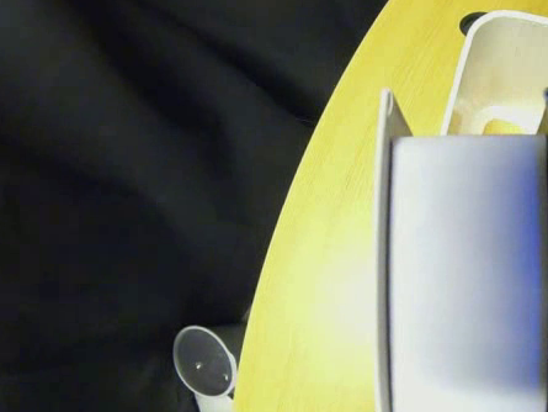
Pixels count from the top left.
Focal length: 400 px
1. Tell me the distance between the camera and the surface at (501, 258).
In camera coordinates, the surface at (501, 258) has a depth of 6.7 cm.
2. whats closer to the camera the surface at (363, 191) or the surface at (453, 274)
The nearer to the camera, of the surface at (363, 191) and the surface at (453, 274), is the surface at (453, 274).
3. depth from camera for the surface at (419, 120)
The estimated depth of the surface at (419, 120) from the camera is 42.9 cm.
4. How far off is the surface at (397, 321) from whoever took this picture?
The depth of the surface at (397, 321) is 7.5 cm.
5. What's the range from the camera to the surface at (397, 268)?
The depth of the surface at (397, 268) is 7.7 cm.
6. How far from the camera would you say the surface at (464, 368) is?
The z-distance from the camera to the surface at (464, 368) is 6.6 cm.
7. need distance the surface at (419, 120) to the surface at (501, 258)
The surface at (419, 120) and the surface at (501, 258) sit about 40.2 cm from each other.
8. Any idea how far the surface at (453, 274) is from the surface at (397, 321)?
In the real scene, the surface at (453, 274) and the surface at (397, 321) are separated by 1.6 cm, point to point.
